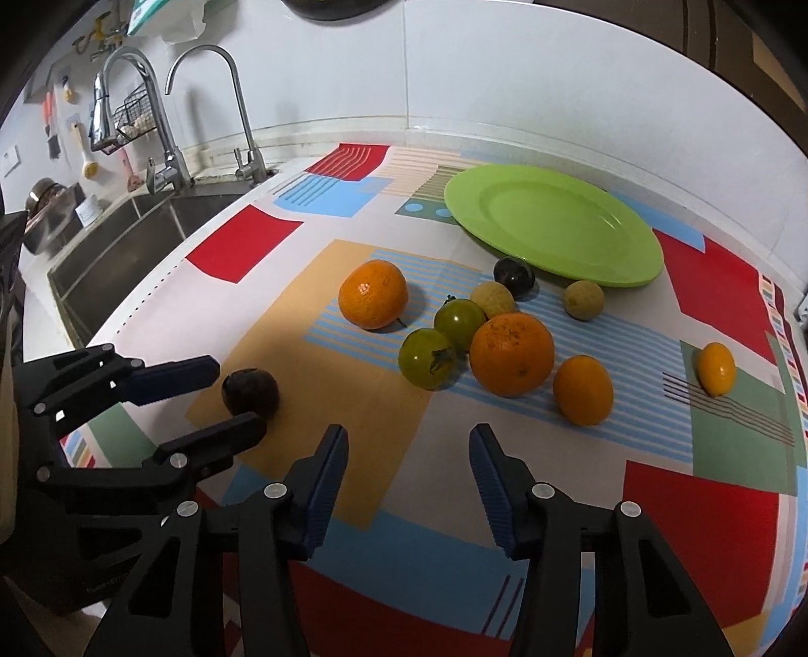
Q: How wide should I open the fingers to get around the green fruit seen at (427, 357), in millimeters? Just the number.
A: 27
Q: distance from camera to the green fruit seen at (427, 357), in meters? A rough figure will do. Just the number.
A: 0.14
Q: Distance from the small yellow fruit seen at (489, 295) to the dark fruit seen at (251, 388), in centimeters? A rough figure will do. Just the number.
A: 13
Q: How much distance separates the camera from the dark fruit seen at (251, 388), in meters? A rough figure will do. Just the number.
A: 0.14
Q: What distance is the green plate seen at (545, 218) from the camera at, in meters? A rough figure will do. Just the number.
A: 0.26
